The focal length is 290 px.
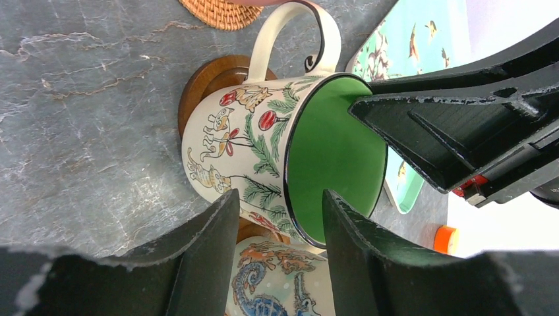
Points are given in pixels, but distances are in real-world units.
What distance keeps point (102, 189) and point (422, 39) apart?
1.712 ft

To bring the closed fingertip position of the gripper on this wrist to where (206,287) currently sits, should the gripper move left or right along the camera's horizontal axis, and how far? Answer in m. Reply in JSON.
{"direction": "left", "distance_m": 0.020}

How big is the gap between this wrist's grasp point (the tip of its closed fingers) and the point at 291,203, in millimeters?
9

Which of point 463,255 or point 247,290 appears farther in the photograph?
point 463,255

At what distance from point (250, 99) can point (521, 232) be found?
31.10 inches

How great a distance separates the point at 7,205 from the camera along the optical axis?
0.513 feet

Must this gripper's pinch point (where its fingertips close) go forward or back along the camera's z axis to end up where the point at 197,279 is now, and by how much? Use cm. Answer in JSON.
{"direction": "back", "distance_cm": 7.6}

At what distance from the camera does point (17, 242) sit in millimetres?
161

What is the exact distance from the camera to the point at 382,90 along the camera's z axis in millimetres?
184

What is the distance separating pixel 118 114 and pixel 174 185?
0.064 metres

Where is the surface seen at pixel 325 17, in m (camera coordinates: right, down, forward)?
(0.025, -0.084, 0.168)

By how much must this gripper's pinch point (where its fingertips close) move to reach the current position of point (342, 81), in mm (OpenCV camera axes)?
(34, -61, 7)

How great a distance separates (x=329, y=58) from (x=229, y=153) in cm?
8.1

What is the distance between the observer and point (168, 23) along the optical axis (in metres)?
0.203

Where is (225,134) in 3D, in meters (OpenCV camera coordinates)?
(-0.035, -0.015, 0.168)

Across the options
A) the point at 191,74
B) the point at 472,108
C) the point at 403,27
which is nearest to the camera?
the point at 472,108

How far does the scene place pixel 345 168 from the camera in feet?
0.592

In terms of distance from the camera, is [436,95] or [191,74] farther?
[191,74]

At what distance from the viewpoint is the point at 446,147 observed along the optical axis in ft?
0.554

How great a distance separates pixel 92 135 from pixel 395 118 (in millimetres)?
190

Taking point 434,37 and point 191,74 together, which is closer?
point 191,74

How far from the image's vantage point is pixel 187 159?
7.96 inches

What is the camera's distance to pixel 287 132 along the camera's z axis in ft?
0.435

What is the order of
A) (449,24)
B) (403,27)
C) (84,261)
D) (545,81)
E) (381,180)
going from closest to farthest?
(84,261) → (545,81) → (381,180) → (403,27) → (449,24)

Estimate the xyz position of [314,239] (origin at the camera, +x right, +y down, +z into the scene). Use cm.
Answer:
(1.6, 4.4, 15.6)

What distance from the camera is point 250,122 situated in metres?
0.155

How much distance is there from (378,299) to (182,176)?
19.3 cm
